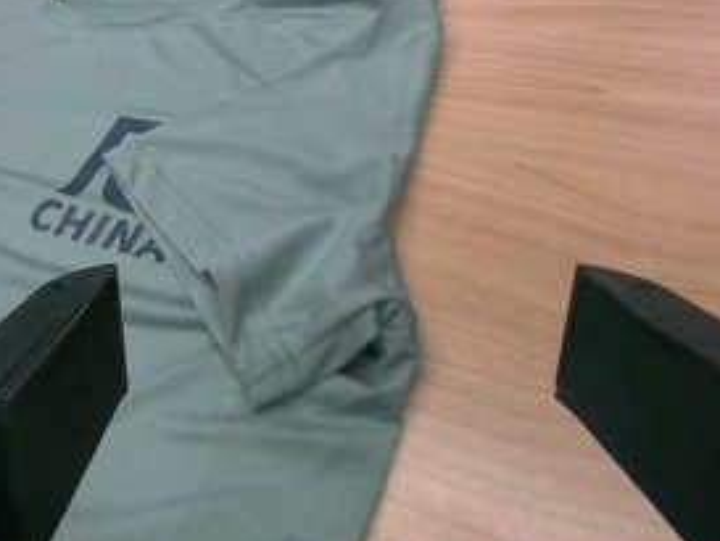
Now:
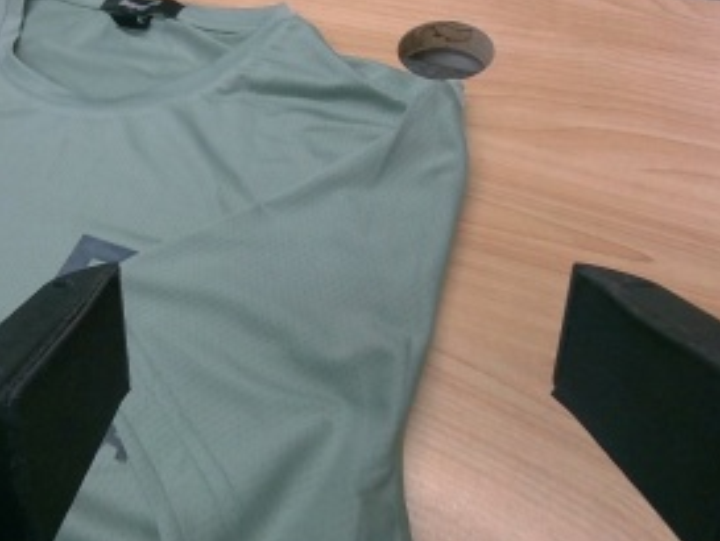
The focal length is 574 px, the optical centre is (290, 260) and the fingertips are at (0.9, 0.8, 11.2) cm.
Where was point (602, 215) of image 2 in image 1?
[560, 63]
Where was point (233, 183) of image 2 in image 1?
[244, 69]
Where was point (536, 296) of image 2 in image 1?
[503, 123]
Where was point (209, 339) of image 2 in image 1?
[230, 172]
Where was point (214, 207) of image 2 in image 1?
[229, 86]
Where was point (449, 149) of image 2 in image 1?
[425, 20]
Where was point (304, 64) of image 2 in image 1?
out of view
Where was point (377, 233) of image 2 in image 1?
[367, 88]
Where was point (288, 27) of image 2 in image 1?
out of view
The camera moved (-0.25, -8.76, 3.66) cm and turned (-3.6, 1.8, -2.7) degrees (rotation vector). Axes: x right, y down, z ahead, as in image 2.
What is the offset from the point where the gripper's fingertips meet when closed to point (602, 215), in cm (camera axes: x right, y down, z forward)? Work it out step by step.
Same point in image 1: (560, 63)
Lens distortion: small
With the camera's turn undone = (560, 63) rotated by (3.6, -1.8, 2.7) degrees = (554, 38)
Parallax in y = 38 - 215 = -177 px
Pixels from centre = 38 - 260 = -222 px
Depth = (focal length * move down - pixels from centre * move ahead) / parallax = (574 * (-8.76) - (-222) * 3.66) / (-177) = (-5028.24 - (-812.52)) / (-177) = -4215.72 / (-177) = 23.8 cm
Right of the camera = (x - centre x) * depth / focal length = (602 - 290) * 23.8 / 574 = 12.9 cm
Down from the camera = (y - centre y) * depth / focal length = (215 - 260) * 23.8 / 574 = -1.9 cm
Offset = (right, down, depth) - fingertips = (12.9, -1.9, 23.8) - (0.9, 0.8, 11.2) = (12.0, -2.7, 12.6) cm
Between the fingers? no
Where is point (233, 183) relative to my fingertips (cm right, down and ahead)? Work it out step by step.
Same point in image 1: (244, 69)
Lens distortion: small
With the camera's turn undone = (244, 69) rotated by (3.6, -1.8, 2.7) degrees = (235, 25)
Parallax in y = 25 - 183 = -158 px
Pixels from centre = 25 - 260 = -235 px
Depth = (focal length * move down - pixels from centre * move ahead) / parallax = (574 * (-8.76) - (-235) * 3.66) / (-158) = (-5028.24 - (-860.1)) / (-158) = -4168.14 / (-158) = 26.4 cm
Right of the camera = (x - centre x) * depth / focal length = (233 - 290) * 26.4 / 574 = -2.6 cm
Down from the camera = (y - centre y) * depth / focal length = (183 - 260) * 26.4 / 574 = -3.5 cm
Offset = (right, down, depth) - fingertips = (-2.6, -3.5, 26.4) - (0.9, 0.8, 11.2) = (-3.5, -4.3, 15.2) cm
Between the fingers? no
